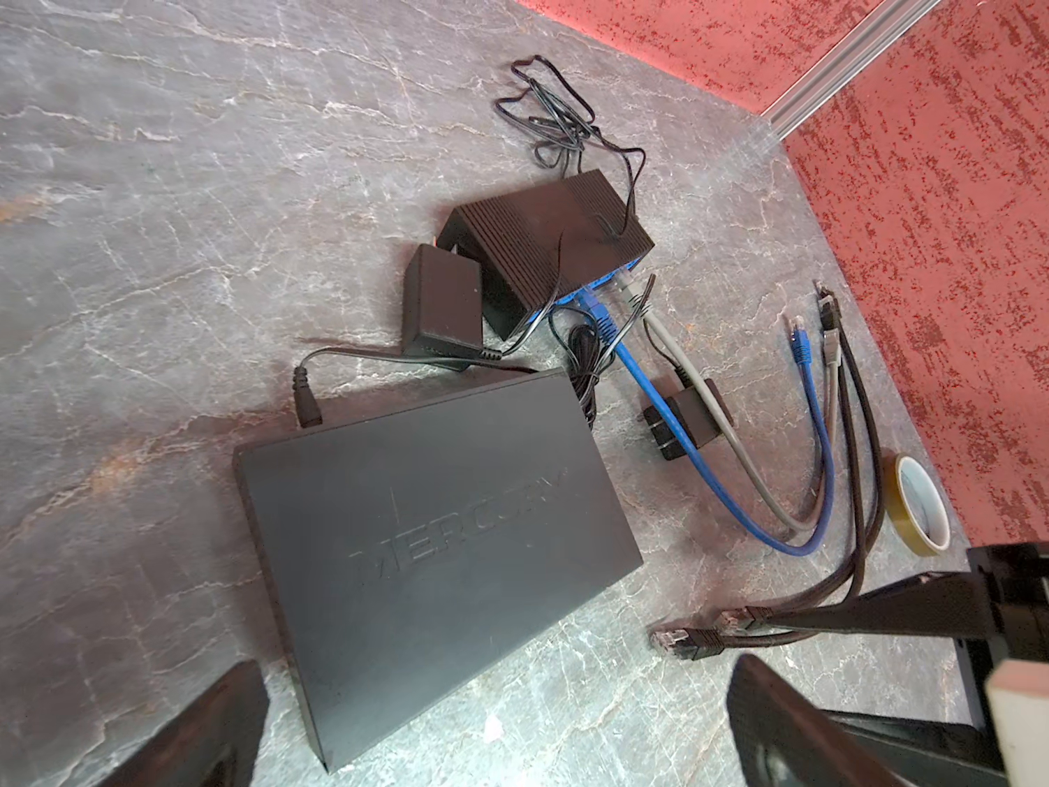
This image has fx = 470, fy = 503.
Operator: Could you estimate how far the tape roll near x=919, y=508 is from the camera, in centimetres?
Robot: 45.9 centimetres
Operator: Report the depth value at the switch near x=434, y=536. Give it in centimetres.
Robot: 18.5 centimetres
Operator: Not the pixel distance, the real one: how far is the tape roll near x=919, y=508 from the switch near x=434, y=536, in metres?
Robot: 0.518 metres
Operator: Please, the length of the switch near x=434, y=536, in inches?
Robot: 6.2 inches
